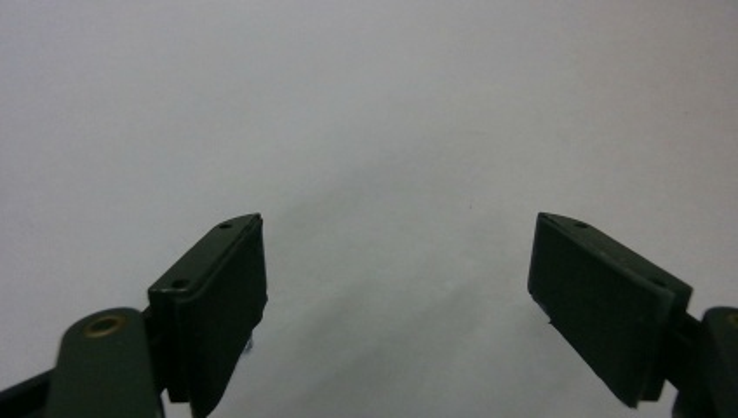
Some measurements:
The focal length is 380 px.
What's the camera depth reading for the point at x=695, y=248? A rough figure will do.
~131 millimetres

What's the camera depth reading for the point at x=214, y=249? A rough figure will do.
~78 millimetres

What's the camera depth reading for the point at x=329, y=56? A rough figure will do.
~200 millimetres

